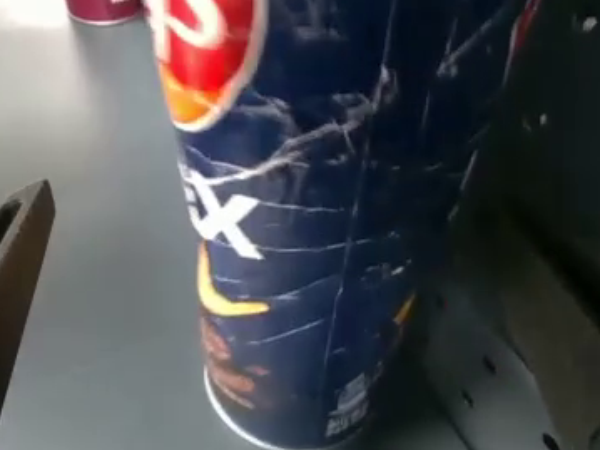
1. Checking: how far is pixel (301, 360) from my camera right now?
13.3 centimeters
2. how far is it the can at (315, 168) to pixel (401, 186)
1.5 centimeters
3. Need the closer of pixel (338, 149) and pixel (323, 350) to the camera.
pixel (338, 149)
